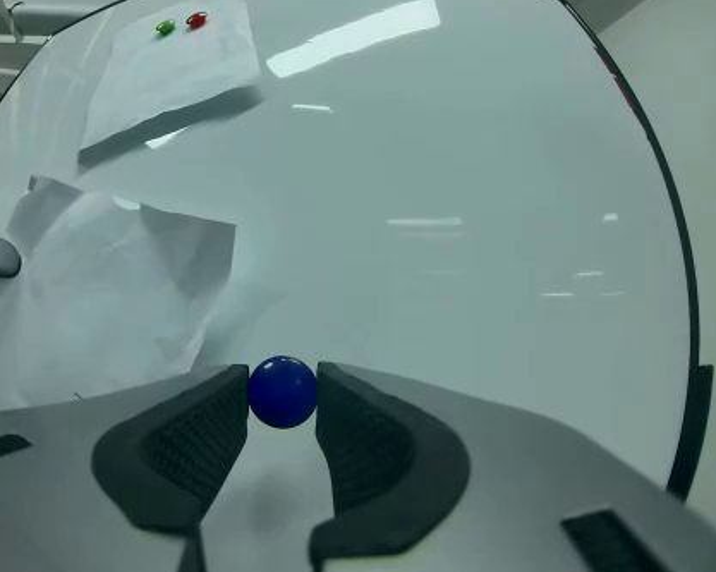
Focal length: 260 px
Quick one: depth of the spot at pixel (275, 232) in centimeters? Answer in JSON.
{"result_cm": 14.8}
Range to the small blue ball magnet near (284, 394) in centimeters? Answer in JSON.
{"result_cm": 10.4}
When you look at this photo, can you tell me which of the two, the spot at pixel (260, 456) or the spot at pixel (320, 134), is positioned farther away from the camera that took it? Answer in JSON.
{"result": "spot at pixel (320, 134)"}
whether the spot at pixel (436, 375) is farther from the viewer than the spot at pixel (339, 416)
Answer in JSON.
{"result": true}
